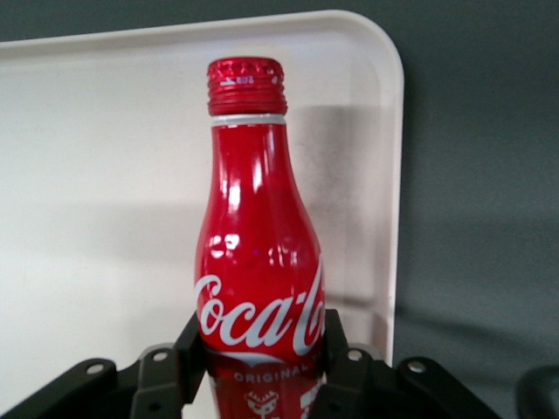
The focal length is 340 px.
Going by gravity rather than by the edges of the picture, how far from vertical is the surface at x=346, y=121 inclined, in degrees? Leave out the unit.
90

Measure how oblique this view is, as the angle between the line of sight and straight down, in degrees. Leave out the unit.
13

